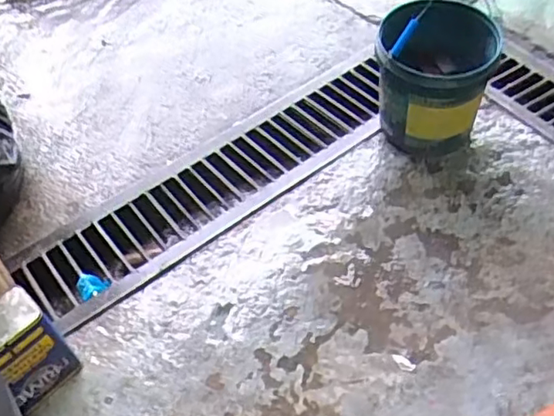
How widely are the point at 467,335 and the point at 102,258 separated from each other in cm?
95.5

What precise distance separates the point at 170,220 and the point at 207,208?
4.49 inches

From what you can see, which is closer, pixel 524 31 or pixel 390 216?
pixel 390 216

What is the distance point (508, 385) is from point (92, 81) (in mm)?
1707

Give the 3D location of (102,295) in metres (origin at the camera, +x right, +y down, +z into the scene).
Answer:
(-0.437, 0.217, 1.540)

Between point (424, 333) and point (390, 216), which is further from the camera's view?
point (390, 216)

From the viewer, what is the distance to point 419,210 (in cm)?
162.5

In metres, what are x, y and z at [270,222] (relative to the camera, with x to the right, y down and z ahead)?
(-0.018, 0.039, 1.646)

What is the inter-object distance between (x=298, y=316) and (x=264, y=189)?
467mm

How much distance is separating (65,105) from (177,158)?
0.559 m

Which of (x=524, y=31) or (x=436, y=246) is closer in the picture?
(x=436, y=246)

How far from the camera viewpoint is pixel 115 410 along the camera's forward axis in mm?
1353

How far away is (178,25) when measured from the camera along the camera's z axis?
244.6 cm

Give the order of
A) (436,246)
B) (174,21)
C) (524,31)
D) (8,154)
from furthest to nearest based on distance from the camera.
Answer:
1. (174,21)
2. (524,31)
3. (8,154)
4. (436,246)

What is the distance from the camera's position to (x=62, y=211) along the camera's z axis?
1.785 m

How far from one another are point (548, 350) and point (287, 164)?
34.04 inches

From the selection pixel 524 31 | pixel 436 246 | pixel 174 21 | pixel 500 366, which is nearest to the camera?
pixel 500 366

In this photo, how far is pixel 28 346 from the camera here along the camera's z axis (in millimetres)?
1258

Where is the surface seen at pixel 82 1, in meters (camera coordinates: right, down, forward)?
(-0.850, -0.902, 2.645)

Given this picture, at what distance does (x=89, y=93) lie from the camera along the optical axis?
2182 millimetres

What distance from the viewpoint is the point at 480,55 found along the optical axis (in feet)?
5.303

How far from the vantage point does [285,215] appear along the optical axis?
5.429 feet

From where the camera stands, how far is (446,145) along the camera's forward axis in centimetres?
174.8
